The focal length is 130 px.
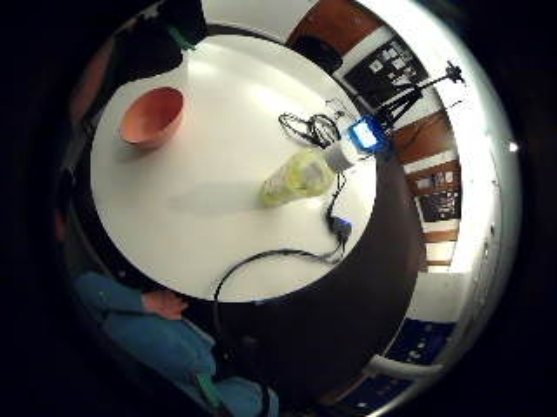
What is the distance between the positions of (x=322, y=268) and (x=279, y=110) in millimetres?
487

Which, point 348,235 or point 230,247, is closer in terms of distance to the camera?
point 230,247

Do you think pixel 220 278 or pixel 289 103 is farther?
pixel 289 103

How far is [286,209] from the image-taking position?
12.39 inches

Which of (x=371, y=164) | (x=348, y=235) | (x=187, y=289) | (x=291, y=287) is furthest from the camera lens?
(x=371, y=164)

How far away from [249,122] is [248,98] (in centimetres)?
10.0

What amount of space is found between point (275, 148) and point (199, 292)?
0.376 meters

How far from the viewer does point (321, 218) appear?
360 millimetres

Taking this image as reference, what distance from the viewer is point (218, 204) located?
0.244 m

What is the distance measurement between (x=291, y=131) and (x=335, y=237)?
345mm

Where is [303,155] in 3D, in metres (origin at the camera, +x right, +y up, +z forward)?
(0.027, 0.058, 0.162)

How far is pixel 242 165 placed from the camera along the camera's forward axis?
0.281 metres

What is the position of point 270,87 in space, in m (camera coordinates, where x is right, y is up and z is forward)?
(-0.042, 0.394, 0.363)

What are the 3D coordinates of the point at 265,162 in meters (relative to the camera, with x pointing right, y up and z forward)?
(-0.042, 0.093, 0.309)

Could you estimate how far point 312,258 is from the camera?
1.051 ft

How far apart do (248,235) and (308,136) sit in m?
0.323

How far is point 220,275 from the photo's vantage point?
22.1cm

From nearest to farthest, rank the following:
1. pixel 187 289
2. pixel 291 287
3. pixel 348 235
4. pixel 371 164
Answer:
pixel 187 289, pixel 291 287, pixel 348 235, pixel 371 164

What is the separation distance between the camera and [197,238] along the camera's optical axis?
0.214 metres

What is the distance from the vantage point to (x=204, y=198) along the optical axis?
232 millimetres

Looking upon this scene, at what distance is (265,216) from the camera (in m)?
0.287

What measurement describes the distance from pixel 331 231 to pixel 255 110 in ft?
1.359

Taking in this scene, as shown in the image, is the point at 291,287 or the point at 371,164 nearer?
the point at 291,287
